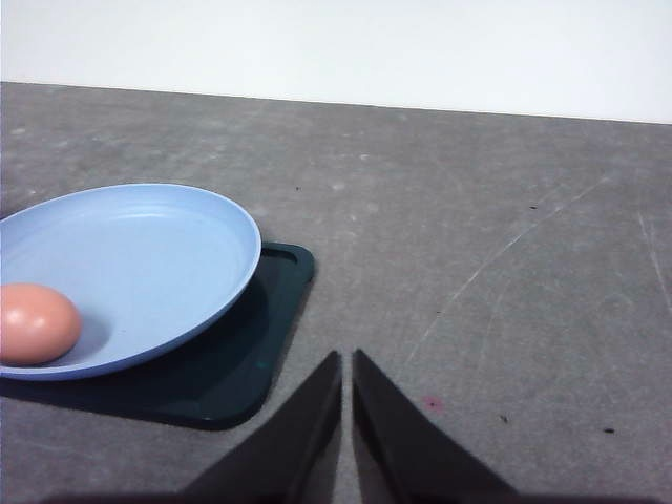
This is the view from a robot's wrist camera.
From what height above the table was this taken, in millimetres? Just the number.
212
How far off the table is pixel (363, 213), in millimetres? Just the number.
0
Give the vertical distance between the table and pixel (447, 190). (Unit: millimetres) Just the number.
0
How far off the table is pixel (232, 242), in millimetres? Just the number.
20
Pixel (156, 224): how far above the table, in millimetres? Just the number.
17
